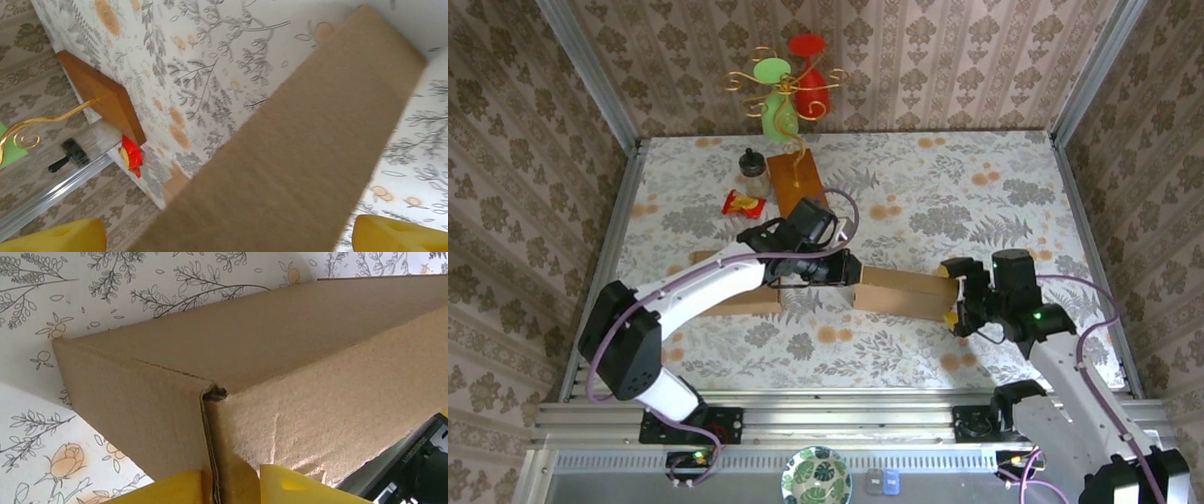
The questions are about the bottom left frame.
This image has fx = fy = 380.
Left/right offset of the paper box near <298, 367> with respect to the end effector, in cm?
1.7 centimeters right
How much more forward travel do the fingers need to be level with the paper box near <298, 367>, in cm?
1.6 centimeters
